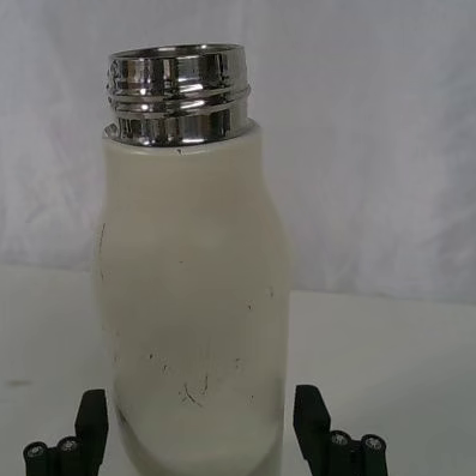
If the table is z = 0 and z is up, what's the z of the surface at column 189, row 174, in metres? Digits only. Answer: 0.201
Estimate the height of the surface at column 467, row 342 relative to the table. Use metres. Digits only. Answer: 0.000
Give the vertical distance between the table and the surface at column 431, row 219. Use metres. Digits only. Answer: 0.048
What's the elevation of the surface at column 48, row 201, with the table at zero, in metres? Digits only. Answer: 0.050
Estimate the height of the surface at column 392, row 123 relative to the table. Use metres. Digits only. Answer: 0.138
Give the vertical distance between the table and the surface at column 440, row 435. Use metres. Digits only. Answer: 0.000
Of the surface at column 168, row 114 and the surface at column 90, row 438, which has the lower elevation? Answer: surface at column 90, row 438
